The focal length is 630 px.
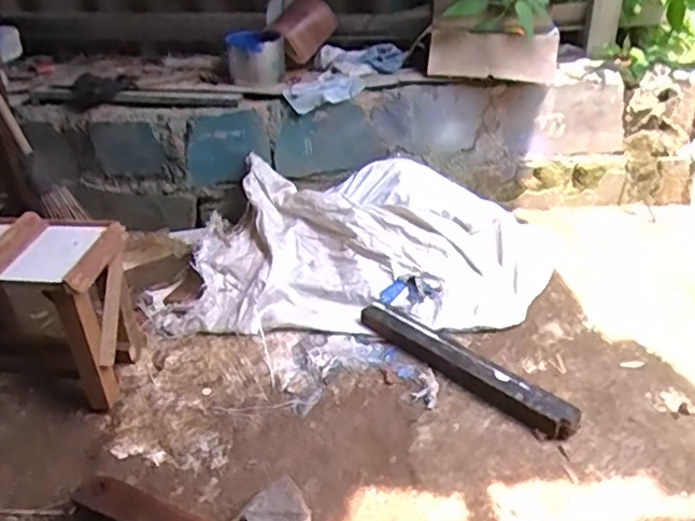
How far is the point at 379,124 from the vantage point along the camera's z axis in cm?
166.6

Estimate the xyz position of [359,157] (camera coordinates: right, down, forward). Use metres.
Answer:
(0.033, -0.275, 1.688)

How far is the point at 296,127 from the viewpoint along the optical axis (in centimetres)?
162.8

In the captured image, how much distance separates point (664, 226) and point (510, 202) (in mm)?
398

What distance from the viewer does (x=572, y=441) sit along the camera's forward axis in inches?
42.86

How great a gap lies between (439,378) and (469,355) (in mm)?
73

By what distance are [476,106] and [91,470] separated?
3.971 ft

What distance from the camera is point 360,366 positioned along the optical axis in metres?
1.269

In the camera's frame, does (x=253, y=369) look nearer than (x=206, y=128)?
Yes

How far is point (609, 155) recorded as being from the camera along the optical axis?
172.4cm

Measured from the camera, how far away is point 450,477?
105.1 cm

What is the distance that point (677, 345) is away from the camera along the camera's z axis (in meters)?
1.286

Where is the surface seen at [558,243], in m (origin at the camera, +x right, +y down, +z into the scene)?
(0.539, -0.042, 1.605)

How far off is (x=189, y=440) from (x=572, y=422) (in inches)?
26.74

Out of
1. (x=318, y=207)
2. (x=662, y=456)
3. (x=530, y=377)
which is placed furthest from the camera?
(x=318, y=207)

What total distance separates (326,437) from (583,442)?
0.449m

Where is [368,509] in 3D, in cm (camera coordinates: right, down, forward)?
(3.4, 40.1, 101.5)

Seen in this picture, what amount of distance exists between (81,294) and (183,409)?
29.4 centimetres

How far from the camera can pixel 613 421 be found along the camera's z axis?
3.720 feet

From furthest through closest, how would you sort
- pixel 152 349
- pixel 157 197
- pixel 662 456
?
pixel 157 197
pixel 152 349
pixel 662 456

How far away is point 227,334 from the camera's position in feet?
4.509

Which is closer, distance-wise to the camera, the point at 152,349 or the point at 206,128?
the point at 152,349

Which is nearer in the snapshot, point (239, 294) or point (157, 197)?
point (239, 294)
